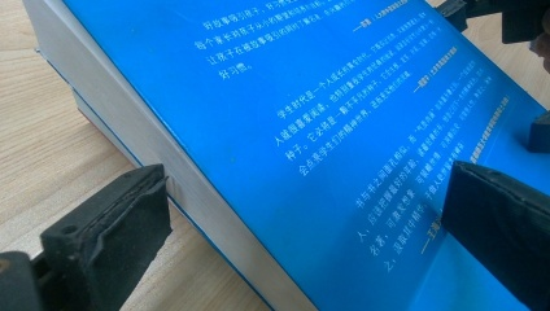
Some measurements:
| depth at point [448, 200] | 0.082 metres |
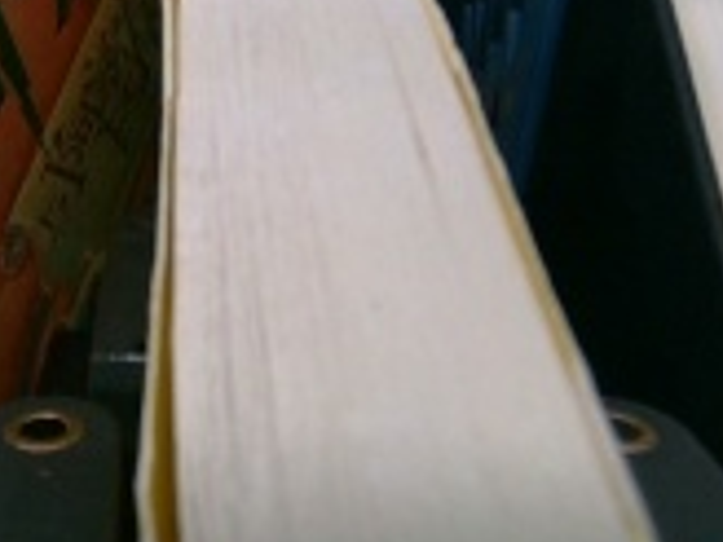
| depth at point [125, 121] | 0.130 metres |
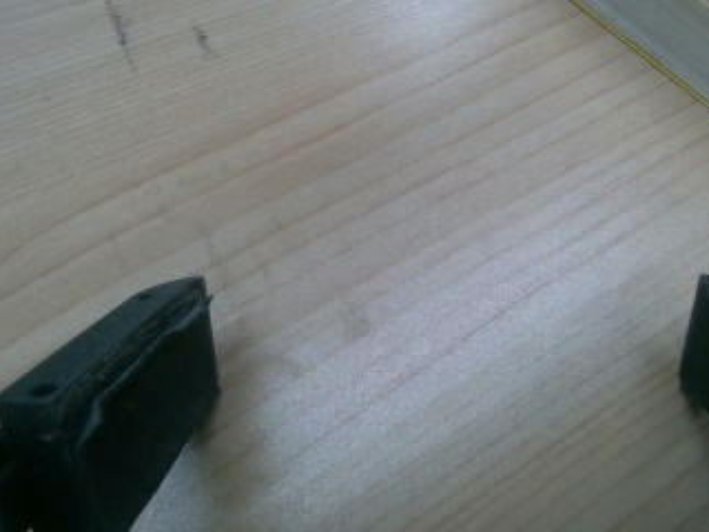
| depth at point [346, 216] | 0.116 metres |
